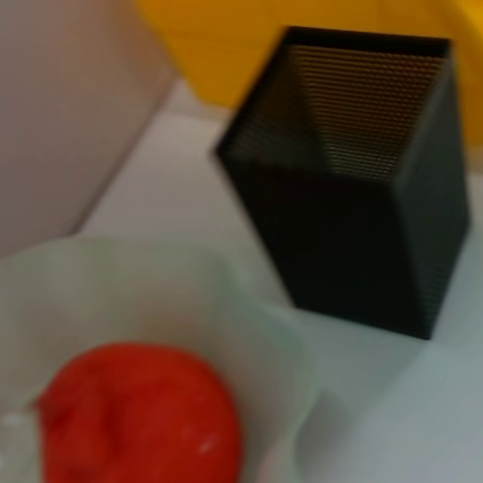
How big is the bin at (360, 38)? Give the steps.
Real size ≈ 13.0 cm
Edge pixels: (332, 317), (355, 30)
Apparent size = √((355 - 332)² + (317 - 30)²) = 288 px
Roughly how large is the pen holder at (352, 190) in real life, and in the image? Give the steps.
Real size ≈ 12.8 cm
Edge pixels: (332, 315), (355, 32)
Apparent size = √((355 - 332)² + (315 - 32)²) = 284 px
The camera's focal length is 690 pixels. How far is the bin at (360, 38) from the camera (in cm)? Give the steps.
Depth = focal length · real size / apparent size = 690 · 13.0 / 288 = 31.1 cm
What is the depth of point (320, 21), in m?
0.334
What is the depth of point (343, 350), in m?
0.327
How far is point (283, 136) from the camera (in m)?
0.300
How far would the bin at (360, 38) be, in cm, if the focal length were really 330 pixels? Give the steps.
Depth = focal length · real size / apparent size = 330 · 13.0 / 288 = 14.9 cm
